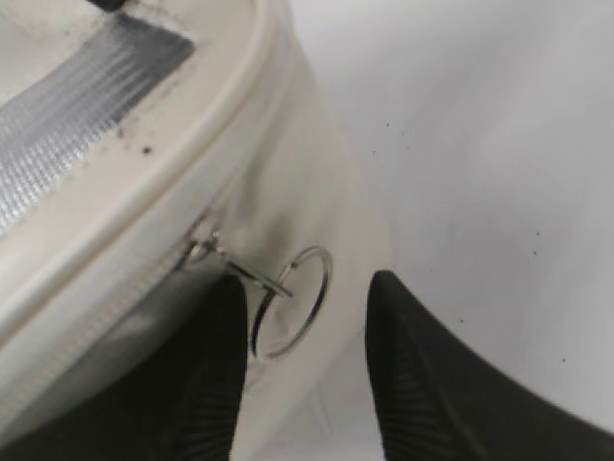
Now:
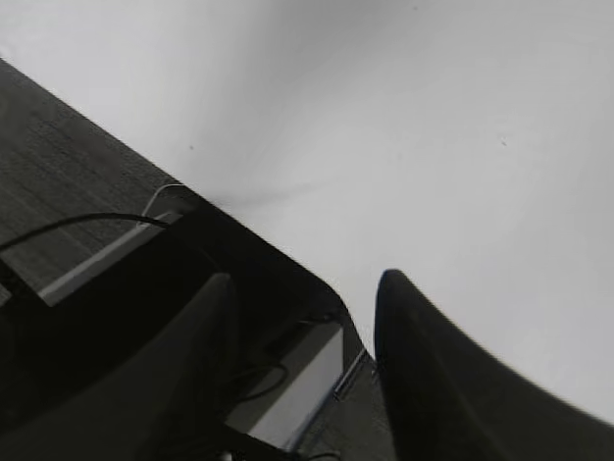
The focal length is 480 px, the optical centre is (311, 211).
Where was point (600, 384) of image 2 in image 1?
out of view
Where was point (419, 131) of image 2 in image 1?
out of view
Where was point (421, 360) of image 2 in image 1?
on the gripper
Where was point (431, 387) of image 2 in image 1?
on the gripper
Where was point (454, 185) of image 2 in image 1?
out of view
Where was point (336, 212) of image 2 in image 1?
out of view
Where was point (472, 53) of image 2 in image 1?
out of view
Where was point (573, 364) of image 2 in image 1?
out of view
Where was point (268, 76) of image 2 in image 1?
out of view
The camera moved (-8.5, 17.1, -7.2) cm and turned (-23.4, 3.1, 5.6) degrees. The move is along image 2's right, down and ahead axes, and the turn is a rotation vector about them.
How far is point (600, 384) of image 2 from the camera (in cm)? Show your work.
In image 1: out of view, so can't triangulate
Estimated depth: about 26.5 cm
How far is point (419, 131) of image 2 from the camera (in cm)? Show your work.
In image 1: out of view, so can't triangulate
Estimated depth: about 27.8 cm
